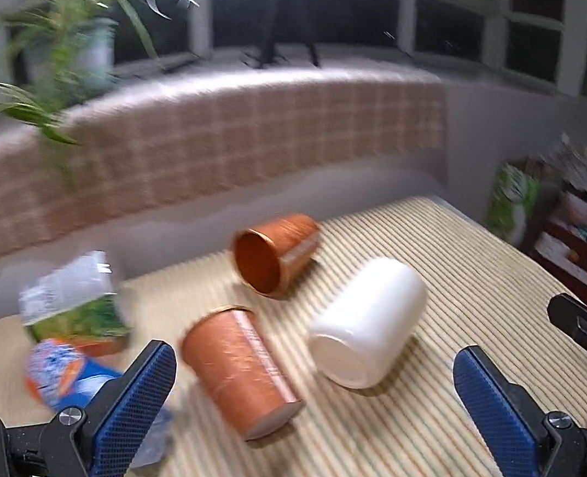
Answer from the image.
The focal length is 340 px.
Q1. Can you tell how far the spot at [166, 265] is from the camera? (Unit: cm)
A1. About 42.7 centimeters from the camera.

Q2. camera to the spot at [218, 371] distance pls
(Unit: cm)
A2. Estimated at 20.8 centimeters.

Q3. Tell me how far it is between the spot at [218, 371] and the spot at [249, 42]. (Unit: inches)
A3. About 44.4 inches, straight-line.

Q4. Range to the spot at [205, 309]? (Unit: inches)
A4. About 12.9 inches.

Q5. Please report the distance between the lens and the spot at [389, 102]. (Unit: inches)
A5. 18.1 inches, roughly.

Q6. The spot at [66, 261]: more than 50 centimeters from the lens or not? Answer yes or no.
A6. No

